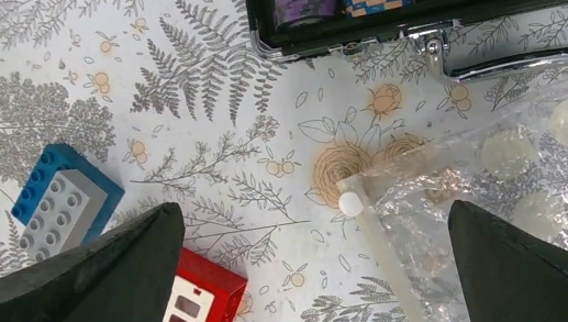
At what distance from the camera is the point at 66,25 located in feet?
1.213

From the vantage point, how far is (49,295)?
8.2 cm

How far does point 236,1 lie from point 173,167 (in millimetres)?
125

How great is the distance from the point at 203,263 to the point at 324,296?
0.281 ft

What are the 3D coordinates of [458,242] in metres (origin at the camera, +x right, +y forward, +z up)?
(0.053, 0.141, -0.025)

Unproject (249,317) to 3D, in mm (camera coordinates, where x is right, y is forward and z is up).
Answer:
(-23, 335, -109)

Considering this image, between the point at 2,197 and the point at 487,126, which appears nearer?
the point at 487,126

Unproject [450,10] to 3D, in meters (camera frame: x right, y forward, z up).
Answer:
(0.091, 0.250, 0.082)

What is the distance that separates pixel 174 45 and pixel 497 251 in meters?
0.285

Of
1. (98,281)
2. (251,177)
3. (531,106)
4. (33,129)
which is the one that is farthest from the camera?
(33,129)

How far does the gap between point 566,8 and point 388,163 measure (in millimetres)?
137

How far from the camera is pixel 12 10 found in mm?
385

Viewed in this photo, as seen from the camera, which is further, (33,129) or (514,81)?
(33,129)

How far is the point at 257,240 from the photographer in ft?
1.081

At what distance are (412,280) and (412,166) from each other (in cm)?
7.3

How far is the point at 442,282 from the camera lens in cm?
29.2

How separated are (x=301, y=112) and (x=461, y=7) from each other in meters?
0.119

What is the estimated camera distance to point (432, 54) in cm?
26.8

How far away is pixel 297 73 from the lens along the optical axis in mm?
314

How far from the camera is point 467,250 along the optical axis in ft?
0.432

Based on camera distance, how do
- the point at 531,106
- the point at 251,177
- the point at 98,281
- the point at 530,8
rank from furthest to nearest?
the point at 251,177, the point at 531,106, the point at 530,8, the point at 98,281

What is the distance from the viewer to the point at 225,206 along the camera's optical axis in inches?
13.22

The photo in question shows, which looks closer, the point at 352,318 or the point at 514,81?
the point at 514,81
